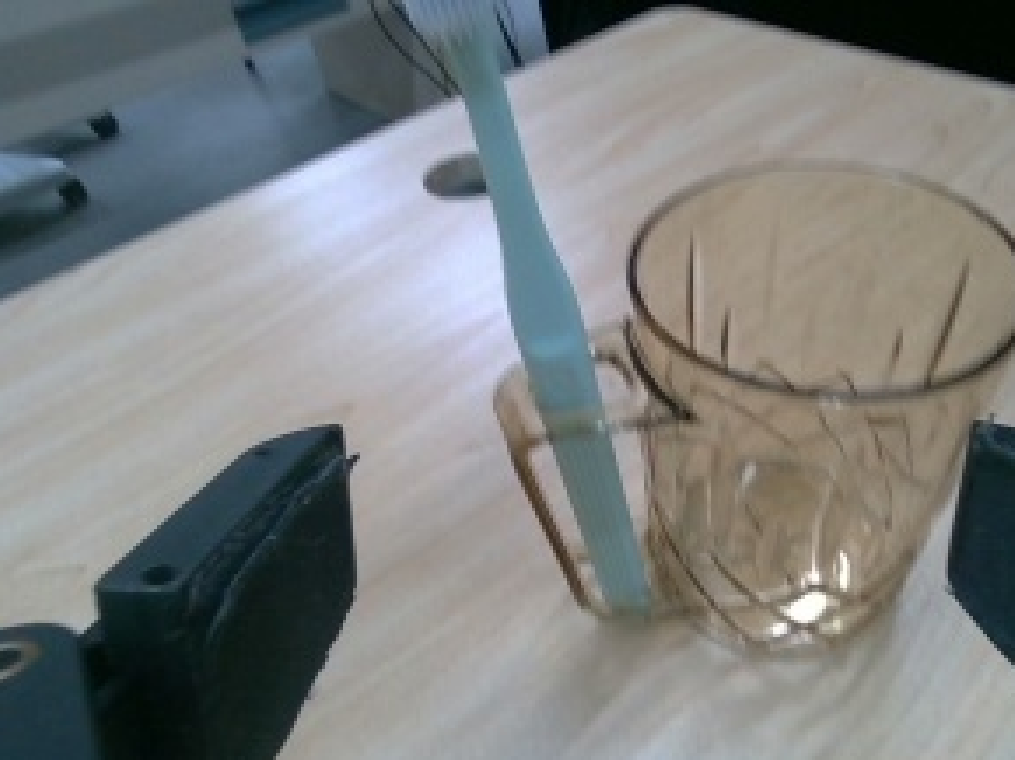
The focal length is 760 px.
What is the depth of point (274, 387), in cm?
29.6
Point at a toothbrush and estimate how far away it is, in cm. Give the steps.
Location: (547, 330)
Edges: (509, 311), (572, 290)
Apparent size = √((572 − 509)² + (311 − 290)²) = 66 px
True size ≈ 1.2 cm
Depth = focal length × true size ÷ apparent size = 760 × 1.2 ÷ 66 = 13.8 cm
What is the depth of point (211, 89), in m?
2.175
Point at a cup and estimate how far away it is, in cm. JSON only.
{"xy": [827, 404], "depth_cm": 12.5}
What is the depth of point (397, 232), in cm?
36.7
